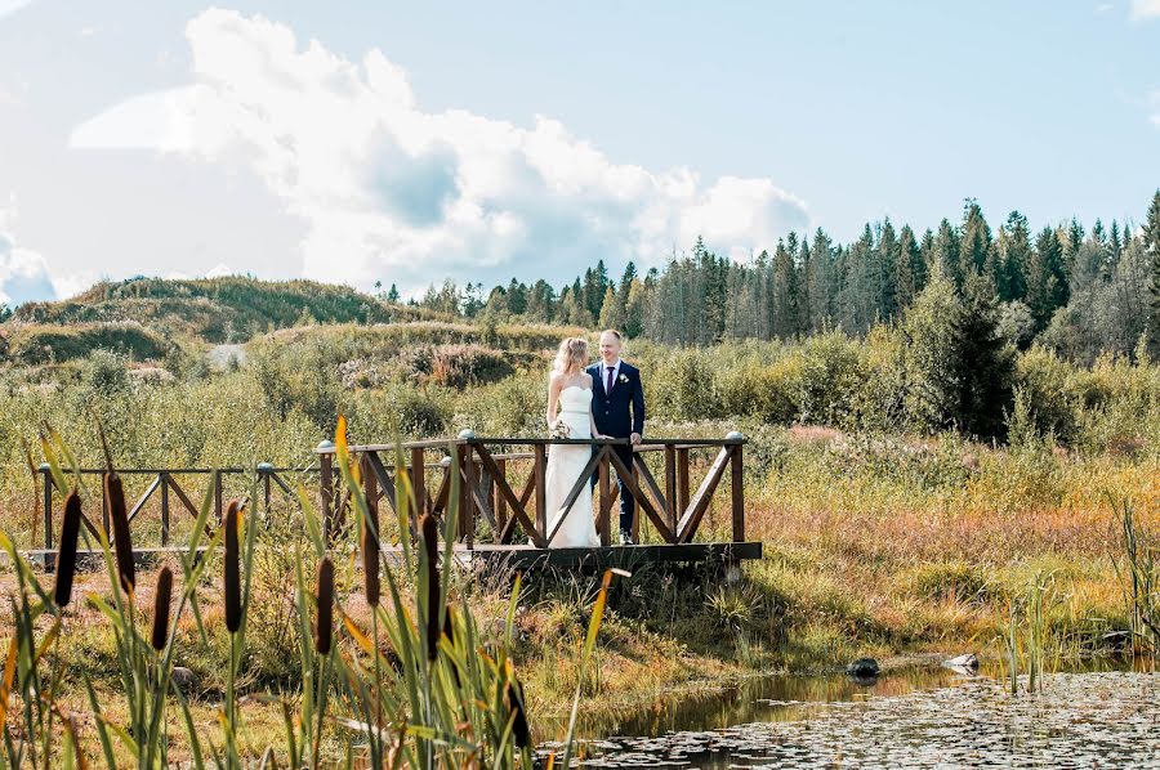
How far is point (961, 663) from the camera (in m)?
9.711
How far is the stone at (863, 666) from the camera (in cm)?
948.4
